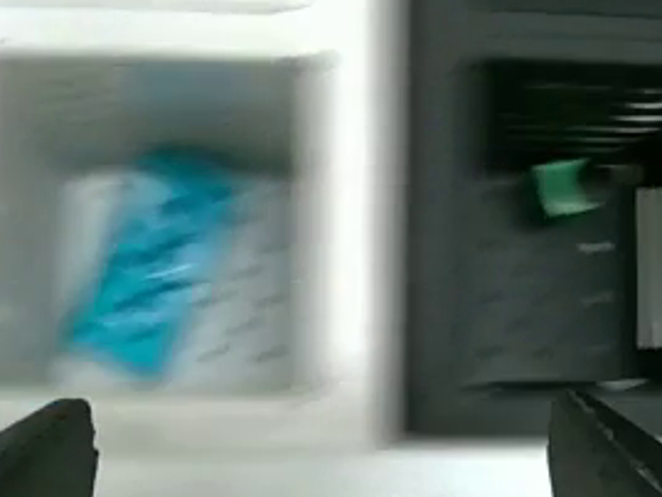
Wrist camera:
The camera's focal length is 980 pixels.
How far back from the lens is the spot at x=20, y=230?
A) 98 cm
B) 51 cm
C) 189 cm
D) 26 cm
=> D
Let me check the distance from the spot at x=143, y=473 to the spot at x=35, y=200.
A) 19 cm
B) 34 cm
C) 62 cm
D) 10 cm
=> D
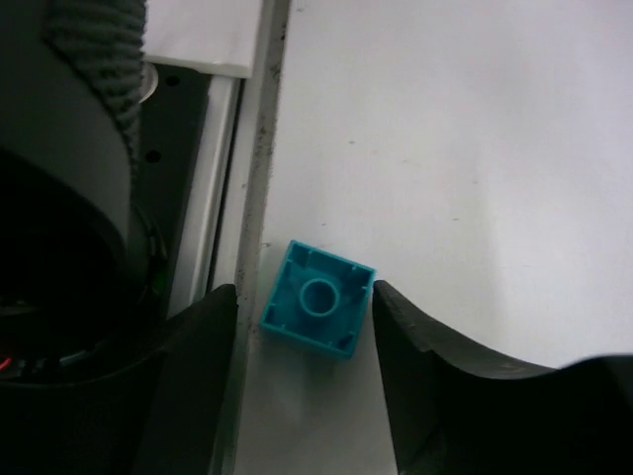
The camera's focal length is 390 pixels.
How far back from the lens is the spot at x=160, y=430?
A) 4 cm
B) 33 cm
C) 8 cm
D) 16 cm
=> C
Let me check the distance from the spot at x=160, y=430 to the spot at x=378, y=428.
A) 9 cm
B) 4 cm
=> A
